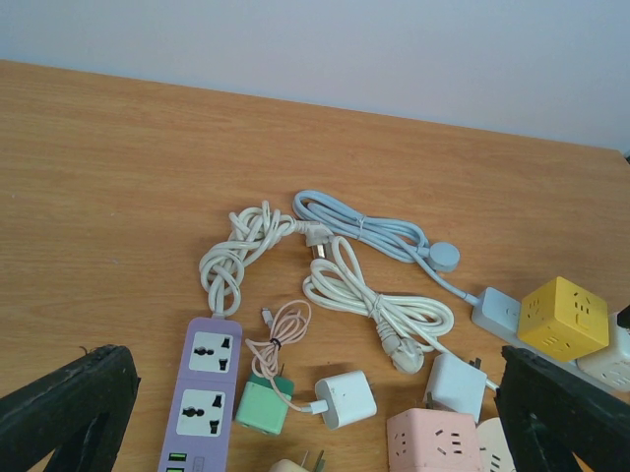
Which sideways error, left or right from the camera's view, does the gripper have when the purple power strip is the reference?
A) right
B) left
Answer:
A)
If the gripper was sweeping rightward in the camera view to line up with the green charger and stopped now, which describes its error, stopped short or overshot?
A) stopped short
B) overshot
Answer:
B)
